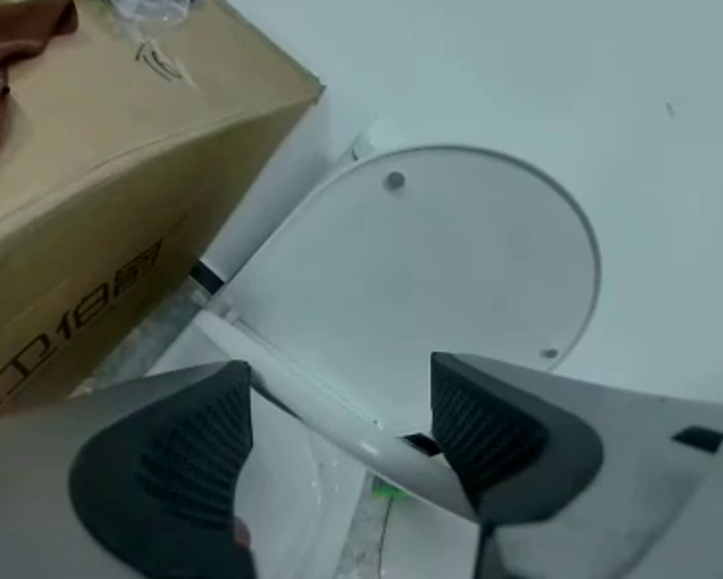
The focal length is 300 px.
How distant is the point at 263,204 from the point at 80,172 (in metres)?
0.46

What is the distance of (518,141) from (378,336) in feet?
1.13

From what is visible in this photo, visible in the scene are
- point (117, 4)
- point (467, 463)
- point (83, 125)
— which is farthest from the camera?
point (117, 4)

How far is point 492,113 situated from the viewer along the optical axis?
0.36 metres

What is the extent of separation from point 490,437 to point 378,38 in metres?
0.46

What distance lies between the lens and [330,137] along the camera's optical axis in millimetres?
449

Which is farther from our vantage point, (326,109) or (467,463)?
(326,109)

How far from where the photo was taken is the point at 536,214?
23.9cm

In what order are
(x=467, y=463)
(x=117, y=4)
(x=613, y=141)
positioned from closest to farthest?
1. (x=467, y=463)
2. (x=117, y=4)
3. (x=613, y=141)

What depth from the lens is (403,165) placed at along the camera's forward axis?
229mm

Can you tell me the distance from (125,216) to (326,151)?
352 mm

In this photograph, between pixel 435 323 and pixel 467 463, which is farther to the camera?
pixel 435 323

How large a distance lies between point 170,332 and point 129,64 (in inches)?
26.30

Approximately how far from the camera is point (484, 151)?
214 mm

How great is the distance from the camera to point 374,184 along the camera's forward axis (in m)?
0.24

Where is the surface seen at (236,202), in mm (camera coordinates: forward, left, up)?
(540, 248, 164)

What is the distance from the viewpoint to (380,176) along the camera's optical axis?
238mm

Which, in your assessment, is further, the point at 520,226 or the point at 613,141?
the point at 613,141

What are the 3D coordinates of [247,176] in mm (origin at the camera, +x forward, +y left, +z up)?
(455, 192, 184)

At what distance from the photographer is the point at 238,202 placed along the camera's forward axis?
559mm

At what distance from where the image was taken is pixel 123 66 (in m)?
0.17

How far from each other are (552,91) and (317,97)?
1.159ft

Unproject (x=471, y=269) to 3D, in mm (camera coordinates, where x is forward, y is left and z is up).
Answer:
(282, -106, 16)
